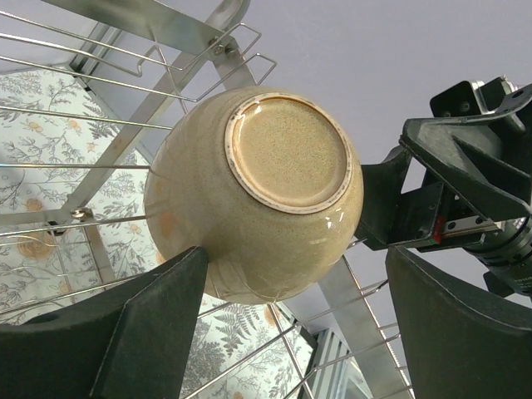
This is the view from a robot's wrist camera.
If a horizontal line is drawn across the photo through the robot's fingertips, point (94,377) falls below it.
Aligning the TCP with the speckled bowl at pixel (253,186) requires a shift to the left.
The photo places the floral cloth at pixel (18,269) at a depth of 41.7 cm.
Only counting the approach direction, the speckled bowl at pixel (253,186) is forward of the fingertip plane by 1.4 cm.
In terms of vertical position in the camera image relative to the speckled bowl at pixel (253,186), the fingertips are further down.
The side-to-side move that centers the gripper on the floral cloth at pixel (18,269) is 33.4 cm to the left.
